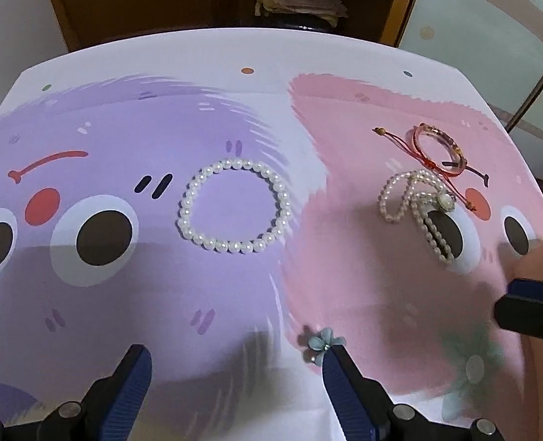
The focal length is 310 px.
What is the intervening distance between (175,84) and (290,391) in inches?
10.69

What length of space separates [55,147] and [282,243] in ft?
0.686

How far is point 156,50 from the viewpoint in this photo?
29.9cm

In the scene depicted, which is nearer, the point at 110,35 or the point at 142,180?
the point at 142,180

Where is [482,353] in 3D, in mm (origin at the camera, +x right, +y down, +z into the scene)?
(159, 87, 169)

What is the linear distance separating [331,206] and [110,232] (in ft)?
0.488

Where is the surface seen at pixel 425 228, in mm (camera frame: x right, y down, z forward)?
(116, 2, 210)

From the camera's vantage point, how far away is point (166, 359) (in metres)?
0.145

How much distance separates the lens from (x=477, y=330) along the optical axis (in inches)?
7.00

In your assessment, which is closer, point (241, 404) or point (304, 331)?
point (241, 404)

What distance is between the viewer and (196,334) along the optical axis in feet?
0.506

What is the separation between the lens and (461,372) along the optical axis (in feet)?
0.526

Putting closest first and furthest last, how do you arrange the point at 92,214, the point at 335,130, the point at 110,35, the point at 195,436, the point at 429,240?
the point at 195,436 → the point at 92,214 → the point at 429,240 → the point at 335,130 → the point at 110,35

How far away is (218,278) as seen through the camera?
172mm

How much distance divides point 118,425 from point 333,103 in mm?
287

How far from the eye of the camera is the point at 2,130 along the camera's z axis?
224 mm

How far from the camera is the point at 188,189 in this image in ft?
0.654
